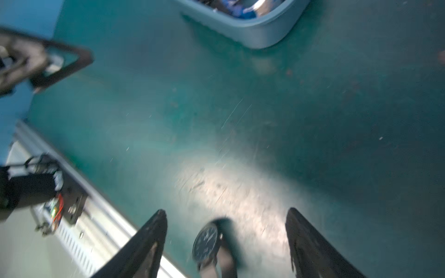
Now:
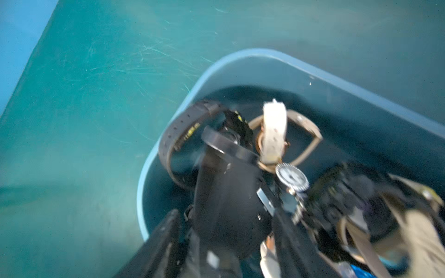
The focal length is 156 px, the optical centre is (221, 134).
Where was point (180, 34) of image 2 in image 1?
out of view
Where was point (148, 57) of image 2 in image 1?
out of view
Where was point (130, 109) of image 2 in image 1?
out of view
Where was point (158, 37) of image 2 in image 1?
out of view
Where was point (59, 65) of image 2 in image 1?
out of view
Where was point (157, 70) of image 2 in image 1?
out of view
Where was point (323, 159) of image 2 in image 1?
out of view
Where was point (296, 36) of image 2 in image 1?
out of view
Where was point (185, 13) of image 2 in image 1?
out of view
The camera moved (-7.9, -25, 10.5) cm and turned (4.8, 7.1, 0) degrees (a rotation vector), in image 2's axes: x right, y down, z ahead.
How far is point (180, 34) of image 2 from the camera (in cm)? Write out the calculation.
In image 1: out of view, so can't triangulate
Estimated depth ≈ 22.4 cm
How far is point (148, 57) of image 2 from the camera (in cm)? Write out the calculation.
In image 1: out of view, so can't triangulate
Estimated depth ≈ 23.3 cm
